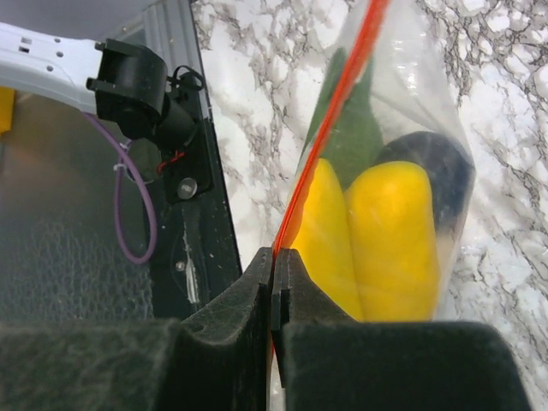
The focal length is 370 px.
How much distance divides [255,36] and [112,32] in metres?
0.312

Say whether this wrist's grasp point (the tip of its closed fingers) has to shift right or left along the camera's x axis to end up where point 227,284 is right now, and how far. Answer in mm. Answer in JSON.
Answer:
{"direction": "left", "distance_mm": 55}

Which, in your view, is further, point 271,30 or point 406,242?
point 271,30

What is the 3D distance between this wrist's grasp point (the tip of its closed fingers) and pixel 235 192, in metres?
0.323

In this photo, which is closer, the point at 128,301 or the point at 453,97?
the point at 453,97

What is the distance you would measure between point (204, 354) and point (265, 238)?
15.27 inches

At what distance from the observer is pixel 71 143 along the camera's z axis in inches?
24.93

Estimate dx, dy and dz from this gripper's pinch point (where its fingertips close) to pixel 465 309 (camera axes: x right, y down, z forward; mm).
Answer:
(170, 74, 173)

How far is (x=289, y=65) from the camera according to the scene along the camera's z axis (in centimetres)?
49.1

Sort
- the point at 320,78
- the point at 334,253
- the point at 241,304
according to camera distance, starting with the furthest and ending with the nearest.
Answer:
the point at 320,78 → the point at 334,253 → the point at 241,304

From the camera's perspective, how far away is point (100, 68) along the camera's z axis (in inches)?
15.50

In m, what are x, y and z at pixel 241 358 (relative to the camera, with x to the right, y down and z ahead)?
(-0.005, 0.021, 0.052)

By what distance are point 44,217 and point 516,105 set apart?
2.182 ft

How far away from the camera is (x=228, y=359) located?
0.046 m

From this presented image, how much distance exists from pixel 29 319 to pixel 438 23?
673 millimetres

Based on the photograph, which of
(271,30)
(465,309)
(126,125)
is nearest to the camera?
(465,309)

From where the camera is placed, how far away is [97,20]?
662 millimetres

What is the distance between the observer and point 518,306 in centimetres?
30.6

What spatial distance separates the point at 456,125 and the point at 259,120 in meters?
0.238

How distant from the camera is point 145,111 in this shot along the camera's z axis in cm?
41.8

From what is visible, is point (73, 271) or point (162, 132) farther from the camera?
point (73, 271)

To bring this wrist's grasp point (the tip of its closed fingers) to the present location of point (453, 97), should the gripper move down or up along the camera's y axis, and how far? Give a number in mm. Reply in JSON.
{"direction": "up", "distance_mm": 135}

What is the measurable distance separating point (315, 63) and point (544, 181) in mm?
292

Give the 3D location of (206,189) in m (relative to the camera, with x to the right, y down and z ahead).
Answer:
(-0.085, -0.020, 0.481)

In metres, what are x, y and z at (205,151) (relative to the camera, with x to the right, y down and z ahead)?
(-0.090, -0.071, 0.498)

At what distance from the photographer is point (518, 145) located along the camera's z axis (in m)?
0.343

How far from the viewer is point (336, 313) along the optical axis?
0.081 m
